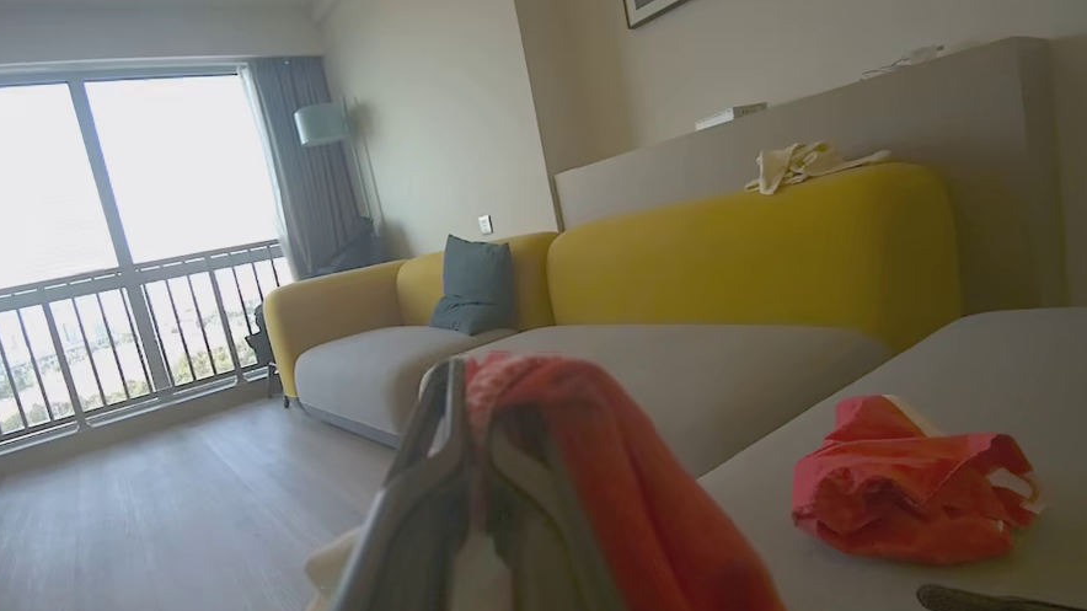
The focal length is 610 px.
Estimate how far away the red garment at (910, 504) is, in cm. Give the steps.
Actual size ~ 10.5 cm
Endpoints: (893, 557), (934, 431)
Apparent size = sqrt((934 - 893)**2 + (557 - 431)**2) = 133 px
Depth = focal length * actual size / apparent size = 610 * 10.5 / 133 = 48.2 cm
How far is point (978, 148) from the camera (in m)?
1.23
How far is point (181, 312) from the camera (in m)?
3.37
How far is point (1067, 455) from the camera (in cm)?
55.3
